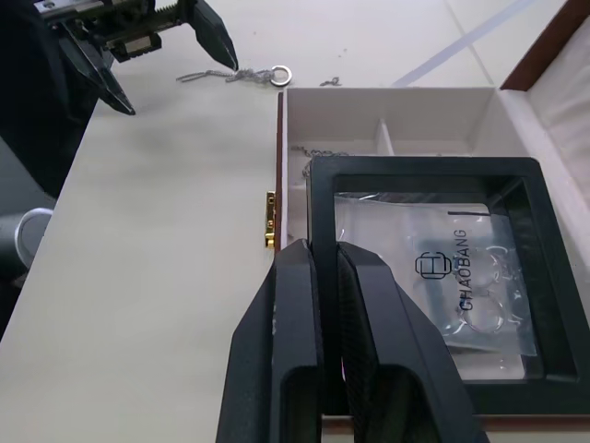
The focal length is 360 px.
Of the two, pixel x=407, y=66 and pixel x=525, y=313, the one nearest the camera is pixel x=525, y=313.
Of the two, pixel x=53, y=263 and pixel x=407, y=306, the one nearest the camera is pixel x=407, y=306.
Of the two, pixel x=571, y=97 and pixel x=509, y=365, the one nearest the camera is pixel x=509, y=365.
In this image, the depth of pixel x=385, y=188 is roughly 11.7 cm.
